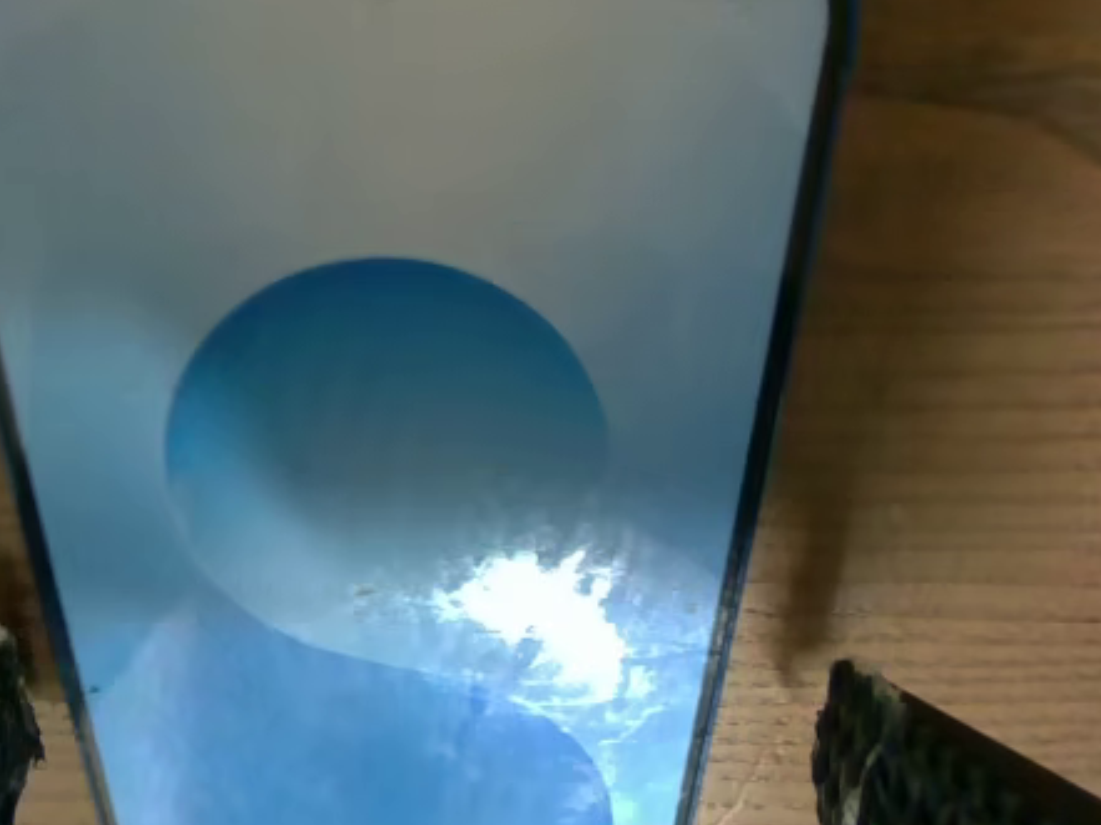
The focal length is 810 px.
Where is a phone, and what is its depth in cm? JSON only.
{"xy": [379, 225], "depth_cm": 6.3}
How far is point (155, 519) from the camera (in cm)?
7.5
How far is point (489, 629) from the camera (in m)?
0.080
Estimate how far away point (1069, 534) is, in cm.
9.7
